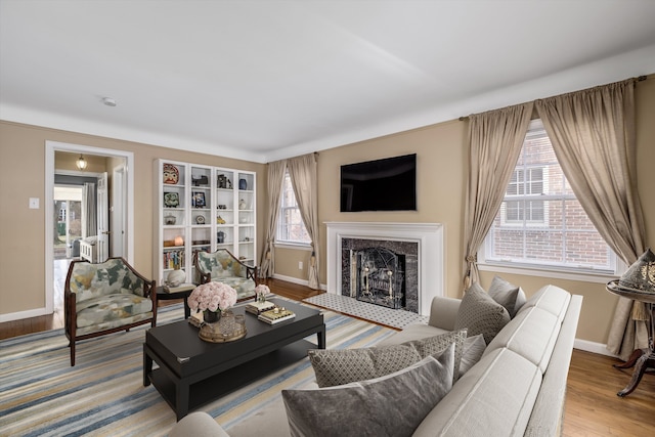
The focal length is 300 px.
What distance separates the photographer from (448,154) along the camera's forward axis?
3590 millimetres

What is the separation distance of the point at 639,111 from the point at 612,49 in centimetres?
56

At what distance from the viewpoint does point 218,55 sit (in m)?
2.45

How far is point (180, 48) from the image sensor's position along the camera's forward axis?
2.34m

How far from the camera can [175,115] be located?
3.81 metres

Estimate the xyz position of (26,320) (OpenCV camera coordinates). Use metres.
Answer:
(-3.66, 1.24, 3.60)

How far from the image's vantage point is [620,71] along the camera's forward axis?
8.25 feet

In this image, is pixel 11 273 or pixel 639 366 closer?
pixel 639 366

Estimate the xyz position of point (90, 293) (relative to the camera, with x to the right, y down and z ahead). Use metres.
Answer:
(-2.40, 0.76, 3.00)

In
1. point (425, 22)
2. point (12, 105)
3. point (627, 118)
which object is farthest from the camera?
point (12, 105)

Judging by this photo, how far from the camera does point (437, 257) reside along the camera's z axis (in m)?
3.66

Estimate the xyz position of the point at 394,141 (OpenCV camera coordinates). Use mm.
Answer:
(937, -1073, 4141)

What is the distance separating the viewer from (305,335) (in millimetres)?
2498

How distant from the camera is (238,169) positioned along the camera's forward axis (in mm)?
5742

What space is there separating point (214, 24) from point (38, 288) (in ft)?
13.2

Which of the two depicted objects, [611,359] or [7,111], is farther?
[7,111]

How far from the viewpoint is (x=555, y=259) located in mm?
2982

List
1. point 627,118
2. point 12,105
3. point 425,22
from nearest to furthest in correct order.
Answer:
point 425,22 < point 627,118 < point 12,105

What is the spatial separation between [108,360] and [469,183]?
3961 millimetres

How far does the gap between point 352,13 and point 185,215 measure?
160 inches

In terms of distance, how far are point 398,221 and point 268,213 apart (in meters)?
2.93

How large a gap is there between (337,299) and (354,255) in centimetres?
71

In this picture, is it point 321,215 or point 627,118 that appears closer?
point 627,118
